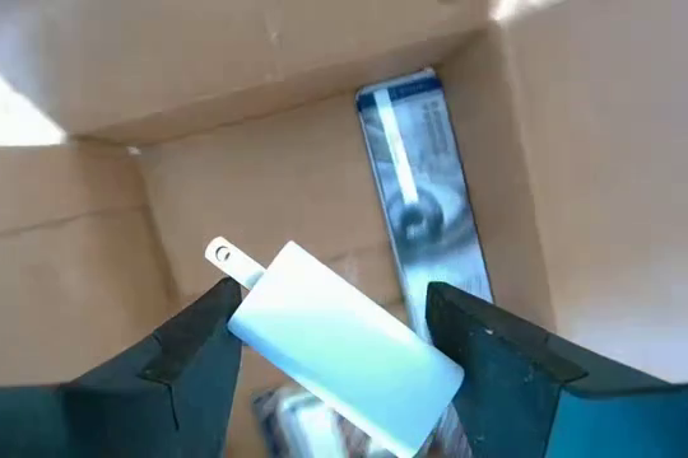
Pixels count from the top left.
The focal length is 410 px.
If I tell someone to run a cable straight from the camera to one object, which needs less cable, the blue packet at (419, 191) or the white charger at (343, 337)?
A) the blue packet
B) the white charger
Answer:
B
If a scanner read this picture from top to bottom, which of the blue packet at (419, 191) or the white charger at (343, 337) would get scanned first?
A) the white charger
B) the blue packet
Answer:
B
